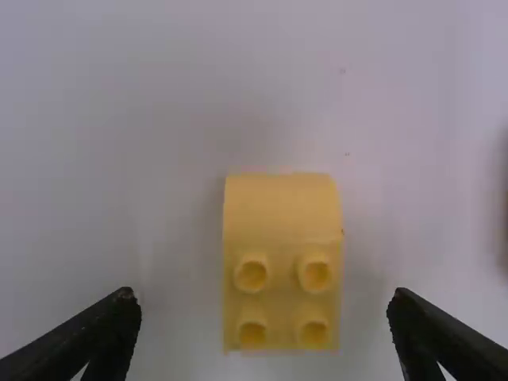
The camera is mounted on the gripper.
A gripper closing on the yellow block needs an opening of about 1.1 inches.
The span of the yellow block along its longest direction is 1.8 inches.
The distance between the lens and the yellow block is 2.8 inches.
